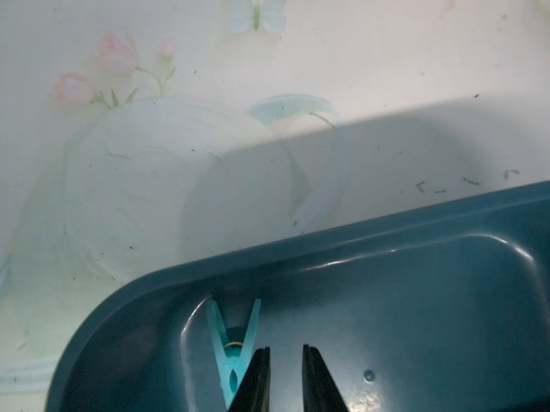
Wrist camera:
Query: Is the camera more than 20 cm away from pixel x=288, y=89?
Result: Nope.
Query: Checking: how far is the teal peg at x=233, y=351 from my camera right now? I need it in cm.
Result: About 13.1 cm.
Query: If I'm looking through this camera, how far away is pixel x=82, y=100? I need it in cm.
Result: About 15.8 cm.
